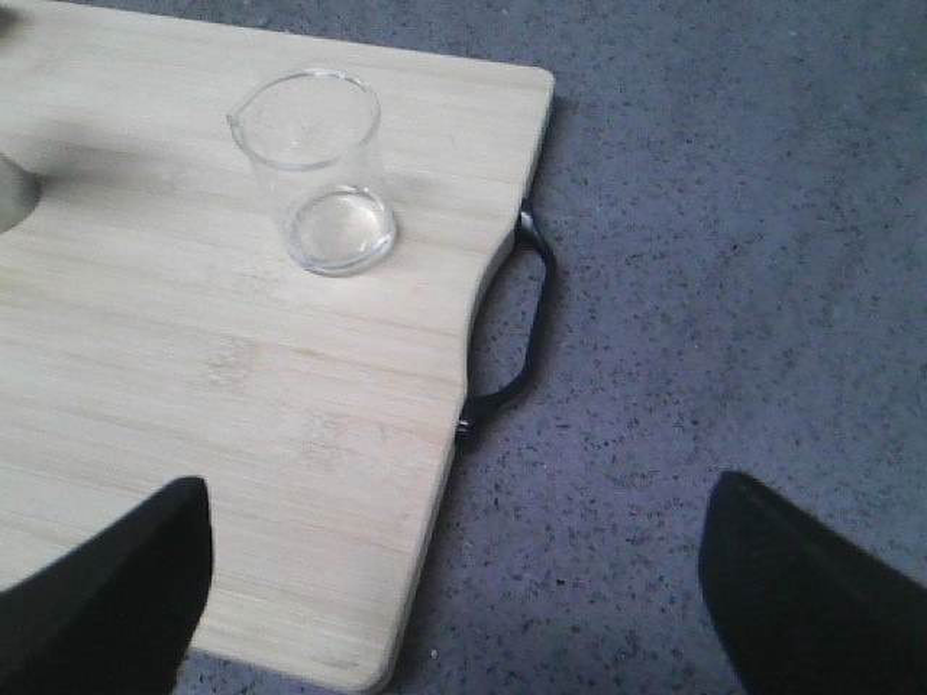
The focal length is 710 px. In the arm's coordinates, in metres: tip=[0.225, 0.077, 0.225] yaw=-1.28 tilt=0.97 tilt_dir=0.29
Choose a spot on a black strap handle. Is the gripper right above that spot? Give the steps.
Black strap handle: pixel (478, 409)
Where the gripper would land: (478, 660)
Error right in the image ~ 0.003 m
Error up in the image ~ 0.076 m
Image right, in the arm's axes = (cos(yaw), sin(yaw)) = (cos(-1.28), sin(-1.28)) = (0.287, -0.958)
Image up, in the arm's axes = (-sin(yaw), cos(yaw)) = (0.958, 0.287)
Move = error right * image right + error up * image up = 0.003 * (0.287, -0.958) + 0.076 * (0.958, 0.287) = (0.074, 0.019) m
Target = tip + move = (0.225, 0.077) + (0.074, 0.019) = (0.299, 0.096) m
Length of the move = sqrt(0.074**2 + 0.019**2) = 0.076 m
Lined up (within 0.02 m)? 0.076 >= 0.02, so no
